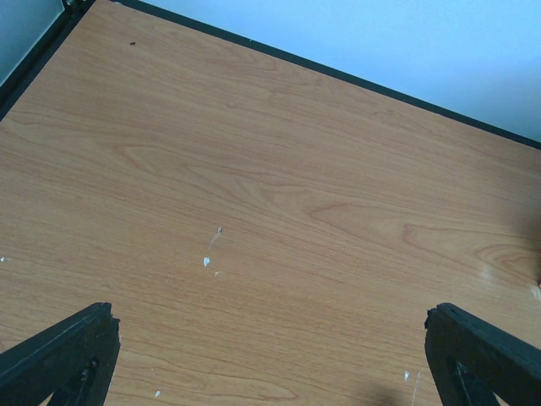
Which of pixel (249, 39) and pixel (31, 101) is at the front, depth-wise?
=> Pixel (31, 101) is in front.
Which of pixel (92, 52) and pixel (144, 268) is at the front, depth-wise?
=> Pixel (144, 268) is in front.
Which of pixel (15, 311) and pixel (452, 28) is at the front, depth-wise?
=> Pixel (15, 311) is in front.
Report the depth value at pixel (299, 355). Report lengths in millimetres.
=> Approximately 280 mm.
